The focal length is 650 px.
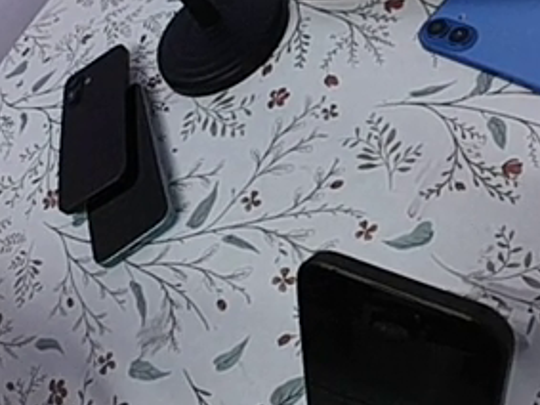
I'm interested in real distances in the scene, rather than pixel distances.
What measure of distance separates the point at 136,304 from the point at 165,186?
0.08m

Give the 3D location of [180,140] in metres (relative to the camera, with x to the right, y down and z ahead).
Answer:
(-0.065, -0.044, 0.468)

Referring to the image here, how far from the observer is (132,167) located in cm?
46.3

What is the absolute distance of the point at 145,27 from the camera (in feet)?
1.85

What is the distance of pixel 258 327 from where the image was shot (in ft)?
1.19

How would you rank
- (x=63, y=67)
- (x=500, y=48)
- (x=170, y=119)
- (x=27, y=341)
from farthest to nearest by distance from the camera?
(x=63, y=67) → (x=170, y=119) → (x=27, y=341) → (x=500, y=48)

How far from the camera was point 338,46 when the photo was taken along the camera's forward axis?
440 millimetres

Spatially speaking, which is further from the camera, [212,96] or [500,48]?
[212,96]

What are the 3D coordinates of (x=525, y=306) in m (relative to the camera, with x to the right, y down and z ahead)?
(0.123, 0.052, 0.296)

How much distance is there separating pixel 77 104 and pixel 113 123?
63mm

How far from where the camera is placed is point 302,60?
17.73 inches

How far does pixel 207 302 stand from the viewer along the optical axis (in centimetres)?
38.8

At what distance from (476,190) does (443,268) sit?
48mm

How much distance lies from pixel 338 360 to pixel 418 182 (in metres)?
0.17

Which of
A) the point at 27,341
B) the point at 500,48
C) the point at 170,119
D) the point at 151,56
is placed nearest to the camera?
the point at 500,48

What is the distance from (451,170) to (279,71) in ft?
0.52

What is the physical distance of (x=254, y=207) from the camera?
1.330ft

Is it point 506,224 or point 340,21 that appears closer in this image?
point 506,224

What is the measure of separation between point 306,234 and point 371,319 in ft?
0.62

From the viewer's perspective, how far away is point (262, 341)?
0.36 metres

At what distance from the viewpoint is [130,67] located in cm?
54.4

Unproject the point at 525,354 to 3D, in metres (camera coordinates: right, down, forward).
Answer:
(0.119, 0.073, 0.285)

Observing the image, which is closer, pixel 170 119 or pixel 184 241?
pixel 184 241
